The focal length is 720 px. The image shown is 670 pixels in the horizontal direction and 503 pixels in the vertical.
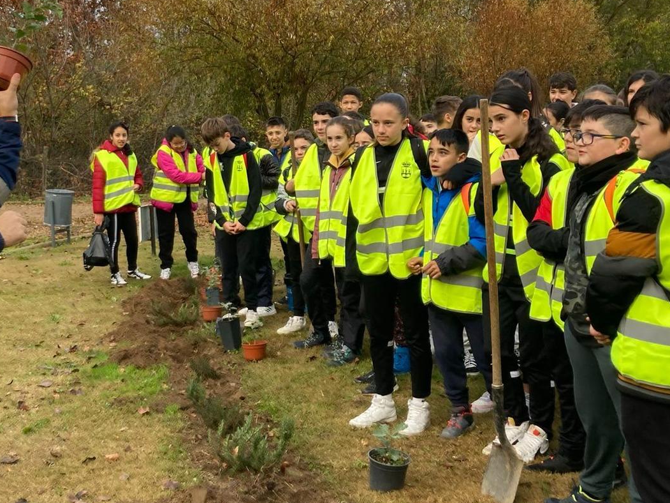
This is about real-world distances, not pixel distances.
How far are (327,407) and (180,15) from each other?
11.6 meters

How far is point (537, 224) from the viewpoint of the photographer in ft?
14.1

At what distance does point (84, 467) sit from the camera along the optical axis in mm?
4949

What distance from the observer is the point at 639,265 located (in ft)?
9.49

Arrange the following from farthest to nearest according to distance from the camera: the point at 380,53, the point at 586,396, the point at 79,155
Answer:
the point at 79,155 → the point at 380,53 → the point at 586,396

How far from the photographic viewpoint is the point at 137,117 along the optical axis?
2054 centimetres

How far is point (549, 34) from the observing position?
2179cm

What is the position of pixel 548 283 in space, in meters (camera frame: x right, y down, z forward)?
(1.26, 0.17, 4.50)

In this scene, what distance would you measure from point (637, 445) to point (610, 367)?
561mm

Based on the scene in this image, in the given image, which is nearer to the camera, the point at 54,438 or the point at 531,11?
the point at 54,438

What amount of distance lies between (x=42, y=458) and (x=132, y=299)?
432 cm

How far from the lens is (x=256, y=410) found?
593 cm

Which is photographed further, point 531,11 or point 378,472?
point 531,11

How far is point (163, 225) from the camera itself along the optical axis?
34.1 ft

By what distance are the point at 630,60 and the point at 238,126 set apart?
21.8m

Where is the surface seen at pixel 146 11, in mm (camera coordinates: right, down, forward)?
(-4367, -5549, 15941)

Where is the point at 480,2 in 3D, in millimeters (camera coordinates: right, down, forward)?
(4936, -8500, 24410)

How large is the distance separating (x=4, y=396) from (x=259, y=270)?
3239mm

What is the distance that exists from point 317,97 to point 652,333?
1488 centimetres

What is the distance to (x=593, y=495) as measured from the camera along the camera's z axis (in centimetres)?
428

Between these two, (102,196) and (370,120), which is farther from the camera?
(102,196)

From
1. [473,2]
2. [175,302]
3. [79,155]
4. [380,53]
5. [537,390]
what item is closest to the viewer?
[537,390]

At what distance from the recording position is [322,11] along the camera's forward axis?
48.9 ft
